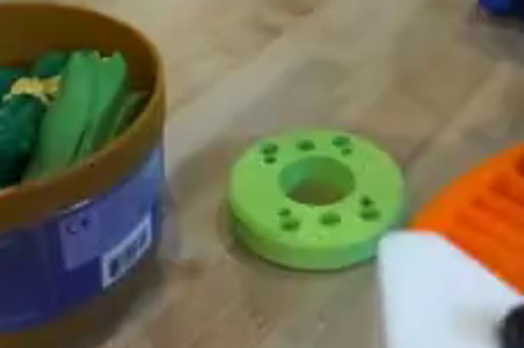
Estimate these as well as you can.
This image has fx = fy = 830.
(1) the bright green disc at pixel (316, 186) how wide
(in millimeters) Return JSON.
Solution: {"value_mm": 84}
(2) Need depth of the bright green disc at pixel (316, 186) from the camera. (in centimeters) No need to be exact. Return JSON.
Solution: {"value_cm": 43}
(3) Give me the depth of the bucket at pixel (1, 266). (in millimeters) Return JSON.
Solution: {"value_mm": 296}
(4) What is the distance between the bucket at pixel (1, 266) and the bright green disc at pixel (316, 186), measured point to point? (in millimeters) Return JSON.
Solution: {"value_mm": 172}
